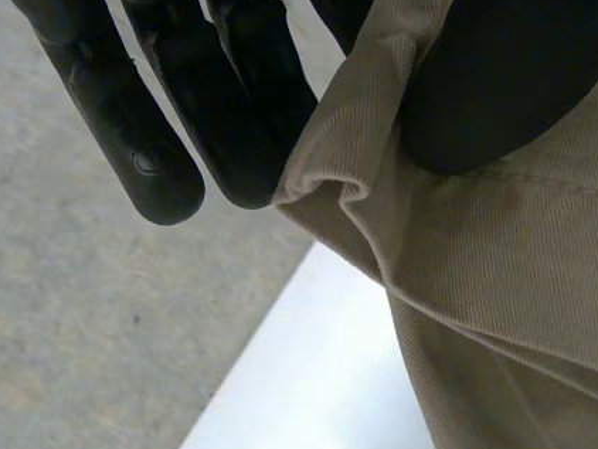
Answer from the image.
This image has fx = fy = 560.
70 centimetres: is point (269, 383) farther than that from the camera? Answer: no
